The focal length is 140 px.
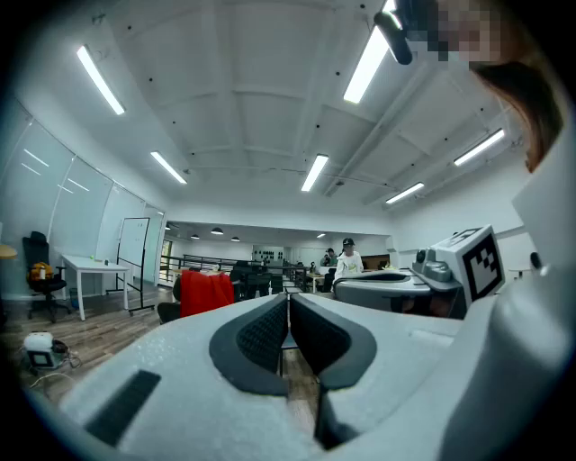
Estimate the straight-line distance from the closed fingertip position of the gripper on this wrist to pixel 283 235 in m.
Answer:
5.493

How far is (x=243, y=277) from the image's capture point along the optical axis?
302.8 centimetres

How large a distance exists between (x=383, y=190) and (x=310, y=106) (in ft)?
11.668

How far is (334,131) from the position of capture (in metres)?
2.450

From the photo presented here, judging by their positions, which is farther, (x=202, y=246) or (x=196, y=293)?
(x=202, y=246)

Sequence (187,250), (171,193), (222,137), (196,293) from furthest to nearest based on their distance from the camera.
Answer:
(187,250) → (171,193) → (222,137) → (196,293)

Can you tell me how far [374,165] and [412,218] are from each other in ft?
8.773

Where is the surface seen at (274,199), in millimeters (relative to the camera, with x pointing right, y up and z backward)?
(-473, 930, -4441)

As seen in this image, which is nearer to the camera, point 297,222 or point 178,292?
point 178,292

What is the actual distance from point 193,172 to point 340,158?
427.6 centimetres

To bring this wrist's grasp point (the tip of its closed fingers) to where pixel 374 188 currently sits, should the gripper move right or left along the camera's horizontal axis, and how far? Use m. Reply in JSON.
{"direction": "right", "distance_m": 2.919}

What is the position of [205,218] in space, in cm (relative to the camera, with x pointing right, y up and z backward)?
(-265.3, 28.9, -396.6)

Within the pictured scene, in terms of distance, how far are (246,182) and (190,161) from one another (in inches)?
74.85

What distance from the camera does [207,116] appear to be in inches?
82.69

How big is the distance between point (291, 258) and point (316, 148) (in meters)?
4.076

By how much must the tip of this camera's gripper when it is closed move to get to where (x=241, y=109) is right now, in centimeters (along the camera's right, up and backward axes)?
(-92.0, 236.7, -197.3)

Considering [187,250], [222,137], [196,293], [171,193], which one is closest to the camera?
[196,293]

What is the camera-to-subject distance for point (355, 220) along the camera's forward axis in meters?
4.680

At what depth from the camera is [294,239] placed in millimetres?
5591

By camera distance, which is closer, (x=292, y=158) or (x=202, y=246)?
(x=292, y=158)

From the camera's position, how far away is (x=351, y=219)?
466.6 centimetres

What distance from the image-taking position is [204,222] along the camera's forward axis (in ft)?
12.895

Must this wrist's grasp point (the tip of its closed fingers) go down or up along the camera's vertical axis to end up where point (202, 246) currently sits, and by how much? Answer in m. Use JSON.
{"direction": "down", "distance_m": 0.830}

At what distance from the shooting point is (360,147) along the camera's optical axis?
245.1cm

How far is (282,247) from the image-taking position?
562.0 cm

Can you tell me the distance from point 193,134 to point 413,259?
7.677 m

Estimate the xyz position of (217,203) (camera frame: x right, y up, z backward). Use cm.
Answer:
(-232.7, 76.9, -412.9)
